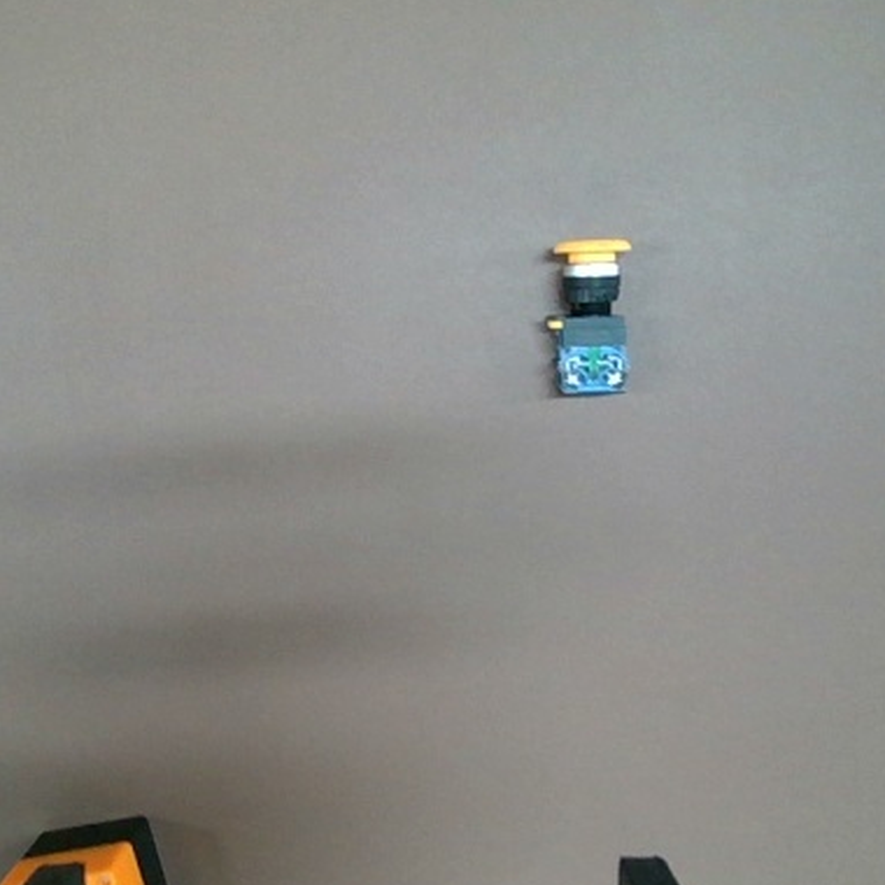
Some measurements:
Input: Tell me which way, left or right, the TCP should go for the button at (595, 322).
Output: right
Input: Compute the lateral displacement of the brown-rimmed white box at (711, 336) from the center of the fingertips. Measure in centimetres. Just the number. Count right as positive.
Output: not in view
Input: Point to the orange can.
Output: not in the image
